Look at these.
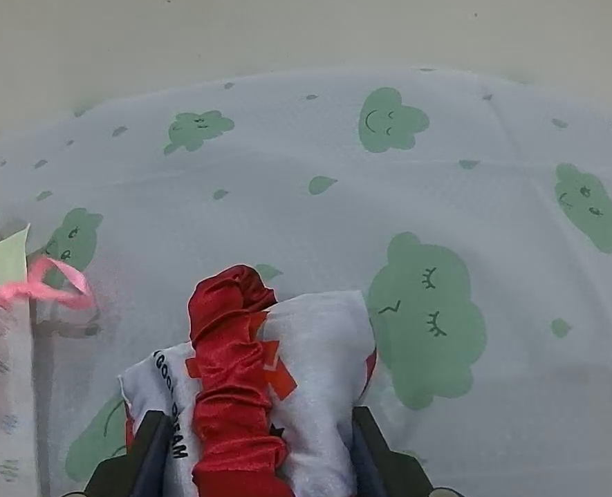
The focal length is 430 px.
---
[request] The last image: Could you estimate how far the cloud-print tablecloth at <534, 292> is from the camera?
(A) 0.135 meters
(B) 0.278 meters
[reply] (A)
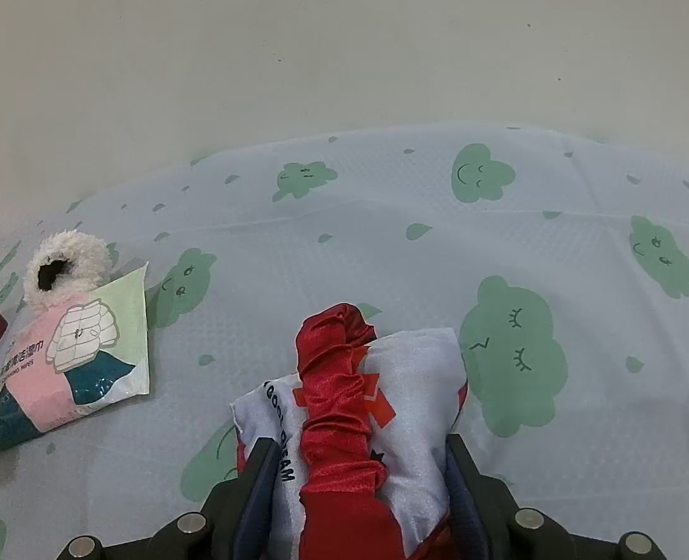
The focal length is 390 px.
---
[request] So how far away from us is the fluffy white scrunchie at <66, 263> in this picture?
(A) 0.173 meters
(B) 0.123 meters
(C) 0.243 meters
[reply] (A)
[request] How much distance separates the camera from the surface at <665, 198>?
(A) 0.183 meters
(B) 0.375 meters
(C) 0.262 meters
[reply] (A)
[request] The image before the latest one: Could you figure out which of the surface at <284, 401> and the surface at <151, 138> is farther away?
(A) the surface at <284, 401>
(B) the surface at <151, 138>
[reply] (B)
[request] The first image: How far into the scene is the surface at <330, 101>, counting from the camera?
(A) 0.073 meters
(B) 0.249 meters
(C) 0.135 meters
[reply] (B)
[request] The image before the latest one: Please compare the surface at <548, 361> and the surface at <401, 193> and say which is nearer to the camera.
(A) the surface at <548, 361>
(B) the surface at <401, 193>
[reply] (A)
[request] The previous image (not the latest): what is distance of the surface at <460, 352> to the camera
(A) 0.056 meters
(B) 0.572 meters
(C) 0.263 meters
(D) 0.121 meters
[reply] (D)
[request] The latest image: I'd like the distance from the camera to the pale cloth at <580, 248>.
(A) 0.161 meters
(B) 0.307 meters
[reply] (A)
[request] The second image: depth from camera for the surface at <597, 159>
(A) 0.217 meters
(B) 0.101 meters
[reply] (A)
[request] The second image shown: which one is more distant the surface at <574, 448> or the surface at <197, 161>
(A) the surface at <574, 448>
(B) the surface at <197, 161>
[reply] (B)
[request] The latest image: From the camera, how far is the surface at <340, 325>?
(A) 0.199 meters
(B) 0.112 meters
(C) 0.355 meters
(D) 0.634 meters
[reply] (B)
